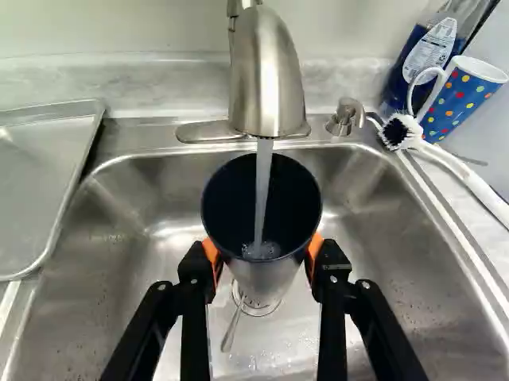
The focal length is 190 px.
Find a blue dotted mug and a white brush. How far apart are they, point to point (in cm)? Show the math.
Blue dotted mug: pixel (469, 81), depth ~ 28.1 cm
White brush: pixel (402, 132), depth ~ 34.2 cm
Gap in the image plane ~ 9.2 cm
Depth gap = 34.2 - 28.1 = 6.1 cm
Straight-line distance = sqrt(gap in the image plane**2 + depth gap**2) = sqrt(9.2**2 + 6.1**2) = 11.0 cm
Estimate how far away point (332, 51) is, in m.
0.378
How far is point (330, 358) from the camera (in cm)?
8.2
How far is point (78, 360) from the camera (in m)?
0.228
